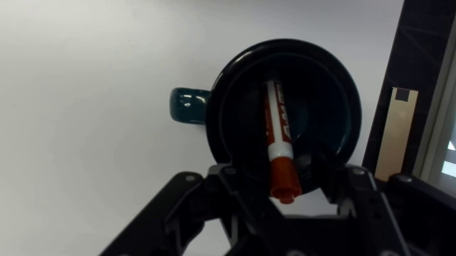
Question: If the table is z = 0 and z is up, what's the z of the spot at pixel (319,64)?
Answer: 0.090 m

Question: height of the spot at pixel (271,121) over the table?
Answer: 0.070 m

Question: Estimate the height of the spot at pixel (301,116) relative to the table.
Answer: 0.020 m

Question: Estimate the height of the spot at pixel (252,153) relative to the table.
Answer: 0.077 m

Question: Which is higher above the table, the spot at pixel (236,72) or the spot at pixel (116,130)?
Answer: the spot at pixel (236,72)

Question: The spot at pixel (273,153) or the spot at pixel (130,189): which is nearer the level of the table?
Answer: the spot at pixel (130,189)

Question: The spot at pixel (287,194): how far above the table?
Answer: 0.108 m

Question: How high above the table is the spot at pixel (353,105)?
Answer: 0.089 m

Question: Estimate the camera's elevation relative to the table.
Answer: 0.259 m

